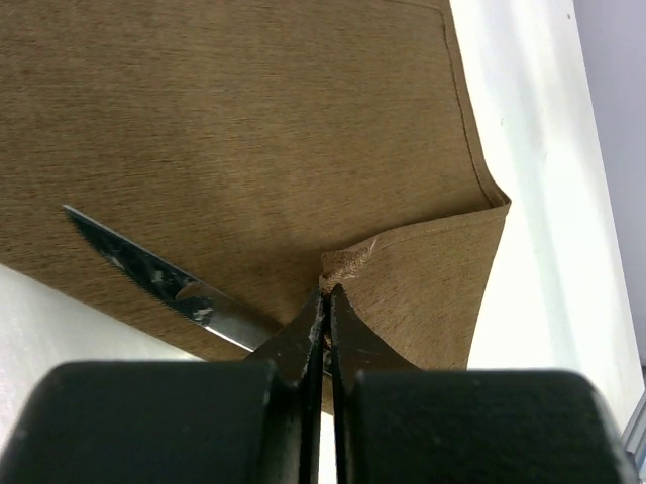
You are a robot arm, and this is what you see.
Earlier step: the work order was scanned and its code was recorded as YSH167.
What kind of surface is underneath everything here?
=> A smooth white surface
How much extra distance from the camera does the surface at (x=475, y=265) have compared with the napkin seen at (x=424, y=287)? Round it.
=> Taking the napkin seen at (x=424, y=287) as the reference, the surface at (x=475, y=265) is farther away by 5 cm.
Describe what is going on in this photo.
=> A dark gripper is pinching part of a brown cloth that lies on a white surface. The cloth is partly folded over, and a shiny knife blade rests on it, pointing to the left.
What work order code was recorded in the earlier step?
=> The recorded work order code was YSH167.
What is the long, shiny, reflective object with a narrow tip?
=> It is a knife, with its blade showing.
